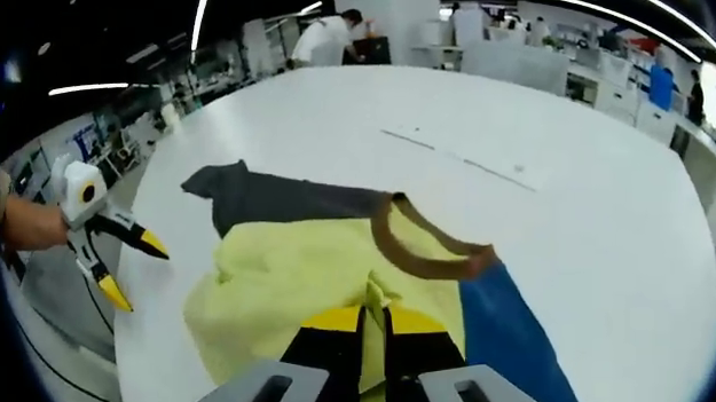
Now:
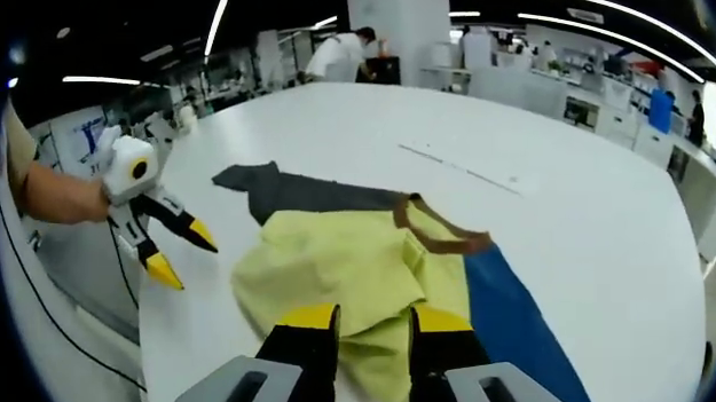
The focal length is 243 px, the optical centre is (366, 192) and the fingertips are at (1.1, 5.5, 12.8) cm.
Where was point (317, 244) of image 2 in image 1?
[280, 265]
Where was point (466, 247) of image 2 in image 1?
[464, 268]
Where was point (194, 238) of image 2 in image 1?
[147, 249]
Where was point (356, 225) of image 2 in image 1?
[327, 238]
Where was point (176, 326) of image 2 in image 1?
[140, 351]
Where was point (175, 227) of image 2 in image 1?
[130, 240]
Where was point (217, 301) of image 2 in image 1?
[174, 322]
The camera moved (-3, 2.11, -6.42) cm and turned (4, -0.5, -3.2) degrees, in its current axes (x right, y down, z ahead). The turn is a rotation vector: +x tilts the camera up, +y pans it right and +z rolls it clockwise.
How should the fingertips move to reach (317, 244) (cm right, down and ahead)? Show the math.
Same point in image 1: (280, 265)
Lens distortion: too large to triangulate
Estimated depth: about 25.4 cm
Right of the camera: about -5.2 cm
Down from the camera: about 5.6 cm
Offset = (right, down, depth) - fingertips = (-5.2, 5.6, 25.4) - (1.1, 5.5, 12.8) = (-6.3, 0.1, 12.6) cm
Between the fingers? no
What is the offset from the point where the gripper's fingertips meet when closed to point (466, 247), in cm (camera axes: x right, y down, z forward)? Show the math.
Same point in image 1: (464, 268)
Lens distortion: small
Corrected for the turn = (464, 268) rotated by (-4, 0.5, 3.2) degrees = (464, 293)
Shift in y = 293 - 247 = 46 px
Pixels from centre = 293 - 192 = 101 px
Depth = (focal length * move down - pixels from centre * move ahead) / shift = (243 * 2.11 - 101 * (-6.42)) / 46 = (512.73 - (-648.42)) / 46 = 1161.15 / 46 = 25.2 cm
Right of the camera: about 11.3 cm
Down from the camera: about 6.3 cm
Offset = (right, down, depth) - fingertips = (11.3, 6.3, 25.2) - (1.1, 5.5, 12.8) = (10.2, 0.8, 12.4) cm
Between the fingers? no
